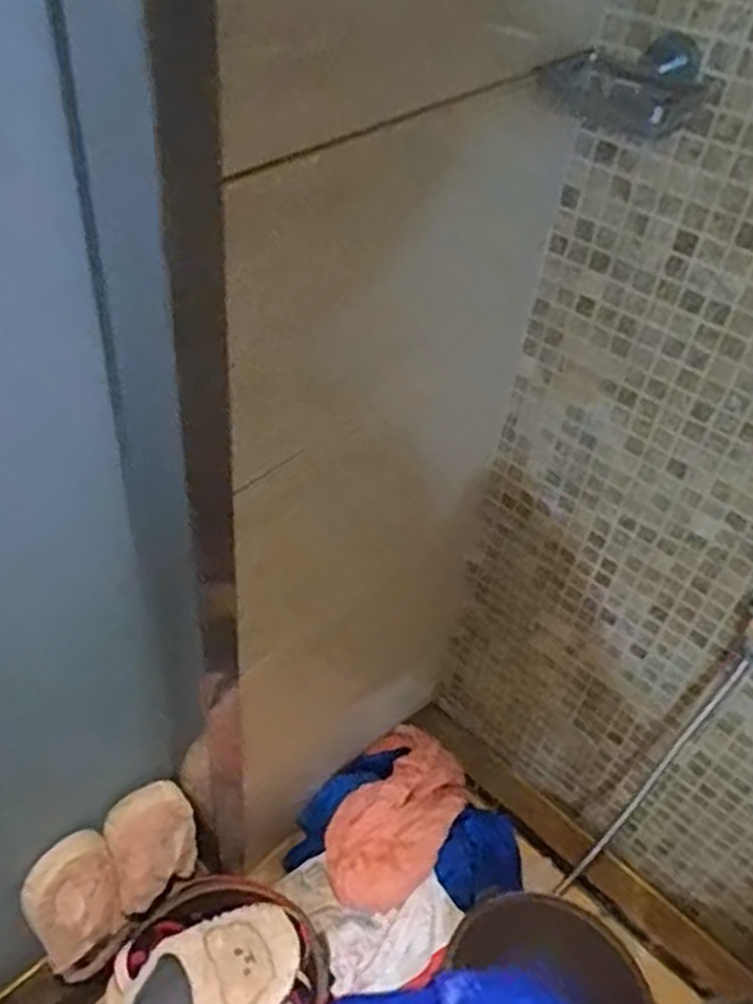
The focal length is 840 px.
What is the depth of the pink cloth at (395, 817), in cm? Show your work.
Opposite edges: (437, 740), (342, 905)
Physical size ≈ 29.3 cm
Size in pixels = √((437 − 342)² + (905 − 740)²) = 190 px
Distance = focal length × physical size ÷ size in pixels = 840 × 29.3 ÷ 190 = 129.5 cm
